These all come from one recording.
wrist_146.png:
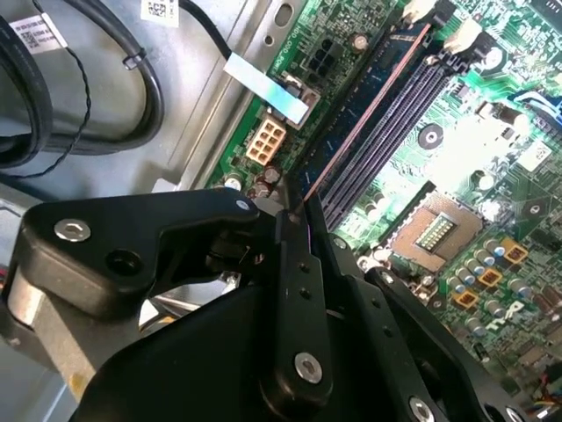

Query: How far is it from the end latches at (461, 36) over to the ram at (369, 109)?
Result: 4.6 cm
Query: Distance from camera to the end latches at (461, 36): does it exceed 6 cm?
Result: Yes
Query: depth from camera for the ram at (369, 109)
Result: 12.5 cm
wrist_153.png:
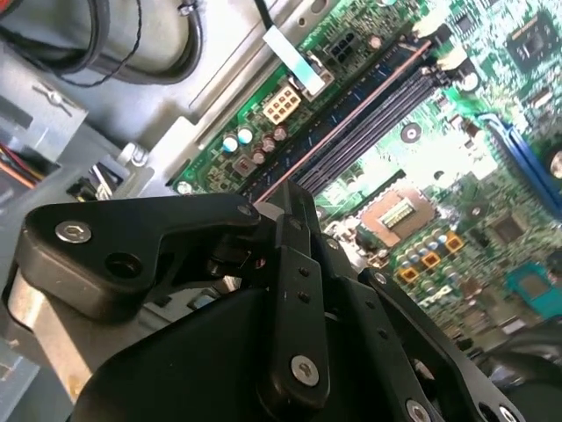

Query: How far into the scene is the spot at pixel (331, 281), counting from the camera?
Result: 10.1 cm
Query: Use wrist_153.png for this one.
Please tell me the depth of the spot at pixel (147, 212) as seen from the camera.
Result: 8.9 cm
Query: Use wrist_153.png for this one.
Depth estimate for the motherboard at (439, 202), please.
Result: 22.5 cm
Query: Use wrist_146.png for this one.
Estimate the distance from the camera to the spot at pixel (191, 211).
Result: 9.4 cm
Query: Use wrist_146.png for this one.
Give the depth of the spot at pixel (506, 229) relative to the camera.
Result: 18.9 cm
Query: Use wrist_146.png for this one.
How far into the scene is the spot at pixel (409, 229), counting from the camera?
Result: 18.5 cm
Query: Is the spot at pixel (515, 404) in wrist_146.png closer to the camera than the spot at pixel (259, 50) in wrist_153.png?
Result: Yes
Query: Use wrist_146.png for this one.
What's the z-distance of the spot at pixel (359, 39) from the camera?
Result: 13.2 cm
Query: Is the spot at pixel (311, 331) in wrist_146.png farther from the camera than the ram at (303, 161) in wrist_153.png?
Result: No
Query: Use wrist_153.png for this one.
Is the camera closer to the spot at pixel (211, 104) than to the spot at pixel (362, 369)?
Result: No
